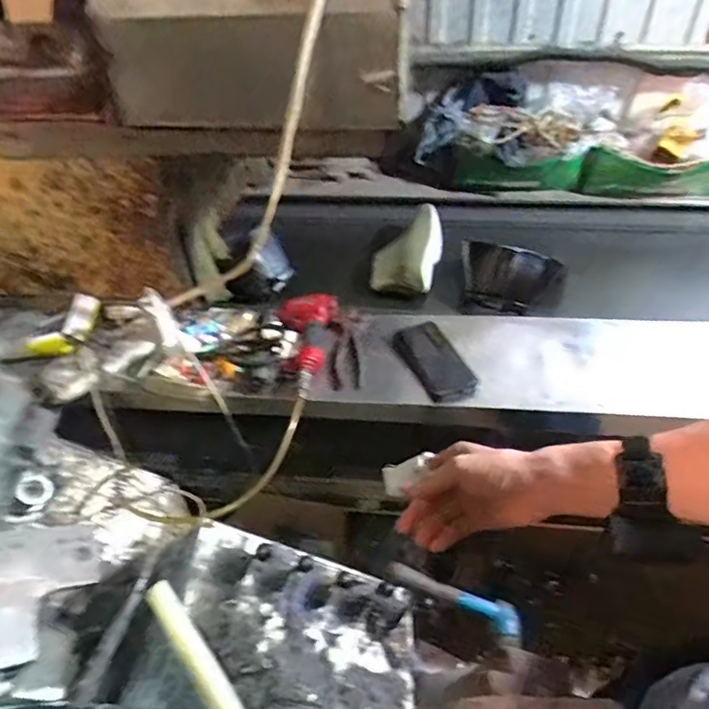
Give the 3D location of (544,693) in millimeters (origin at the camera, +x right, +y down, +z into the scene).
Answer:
(134, 239, 392)

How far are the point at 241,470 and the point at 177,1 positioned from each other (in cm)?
116.7

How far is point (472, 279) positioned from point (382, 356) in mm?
298

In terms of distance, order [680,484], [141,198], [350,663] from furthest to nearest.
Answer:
1. [141,198]
2. [350,663]
3. [680,484]

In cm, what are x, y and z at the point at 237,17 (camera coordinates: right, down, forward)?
(-15.7, -45.4, 74.8)

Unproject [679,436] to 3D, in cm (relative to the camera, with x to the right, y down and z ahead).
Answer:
(27.5, 7.0, 47.0)

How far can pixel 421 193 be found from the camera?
1391 millimetres

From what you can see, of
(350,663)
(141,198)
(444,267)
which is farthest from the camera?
(444,267)

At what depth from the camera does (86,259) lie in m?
1.030

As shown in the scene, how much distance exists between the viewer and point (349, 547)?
4.897 ft

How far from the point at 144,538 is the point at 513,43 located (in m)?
1.312

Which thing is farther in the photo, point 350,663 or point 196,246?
point 196,246

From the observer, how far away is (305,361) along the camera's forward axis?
942mm

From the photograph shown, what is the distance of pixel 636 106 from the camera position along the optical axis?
128.6 cm

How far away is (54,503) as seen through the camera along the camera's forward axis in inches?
34.60

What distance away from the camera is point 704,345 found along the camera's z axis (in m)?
0.958

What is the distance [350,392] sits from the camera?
0.930m

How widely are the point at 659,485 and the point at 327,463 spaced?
39.83 inches

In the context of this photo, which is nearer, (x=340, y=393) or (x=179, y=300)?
(x=340, y=393)

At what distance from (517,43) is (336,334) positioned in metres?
0.839

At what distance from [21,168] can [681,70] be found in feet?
4.410

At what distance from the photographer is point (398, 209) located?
1.371 metres

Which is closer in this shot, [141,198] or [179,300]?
[141,198]
